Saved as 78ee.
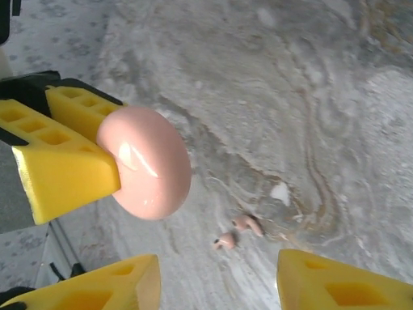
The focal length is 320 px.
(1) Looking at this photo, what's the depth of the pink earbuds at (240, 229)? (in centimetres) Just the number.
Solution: 29.8
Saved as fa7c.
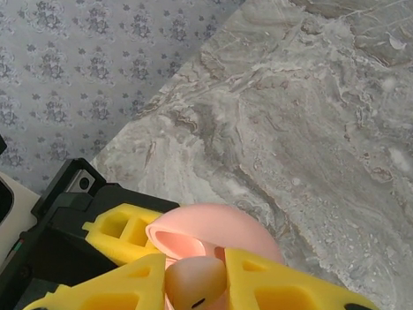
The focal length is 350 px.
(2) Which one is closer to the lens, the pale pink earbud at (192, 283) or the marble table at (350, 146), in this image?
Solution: pale pink earbud
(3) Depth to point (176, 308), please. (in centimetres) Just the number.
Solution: 8.5
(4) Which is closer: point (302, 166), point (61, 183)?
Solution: point (61, 183)
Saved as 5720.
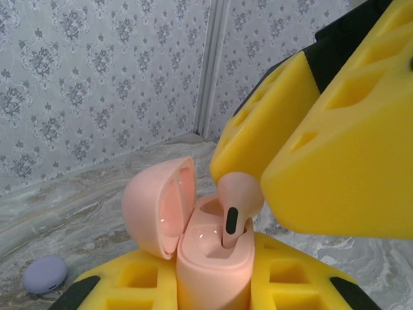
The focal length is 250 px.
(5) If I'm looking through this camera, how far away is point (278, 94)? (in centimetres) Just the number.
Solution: 9.6
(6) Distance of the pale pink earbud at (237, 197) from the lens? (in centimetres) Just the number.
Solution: 7.6
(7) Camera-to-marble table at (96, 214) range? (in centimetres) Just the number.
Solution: 45.6
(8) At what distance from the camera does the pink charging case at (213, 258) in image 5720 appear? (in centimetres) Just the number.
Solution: 6.6
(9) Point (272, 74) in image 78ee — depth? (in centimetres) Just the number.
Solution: 30.4
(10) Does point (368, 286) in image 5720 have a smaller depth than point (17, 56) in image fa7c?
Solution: Yes
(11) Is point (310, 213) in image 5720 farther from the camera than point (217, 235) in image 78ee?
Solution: No
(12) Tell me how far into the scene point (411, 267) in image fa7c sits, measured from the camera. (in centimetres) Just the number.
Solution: 33.0
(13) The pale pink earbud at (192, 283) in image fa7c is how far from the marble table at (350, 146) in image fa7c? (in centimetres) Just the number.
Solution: 38.4
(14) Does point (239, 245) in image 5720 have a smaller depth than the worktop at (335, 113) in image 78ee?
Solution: Yes
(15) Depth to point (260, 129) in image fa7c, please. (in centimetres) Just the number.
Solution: 50.2
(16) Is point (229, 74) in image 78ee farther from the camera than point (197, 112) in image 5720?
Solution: No
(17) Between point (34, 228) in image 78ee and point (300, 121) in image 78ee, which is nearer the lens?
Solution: point (300, 121) in image 78ee
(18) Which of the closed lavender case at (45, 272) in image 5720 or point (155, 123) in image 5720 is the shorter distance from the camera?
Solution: closed lavender case at (45, 272) in image 5720
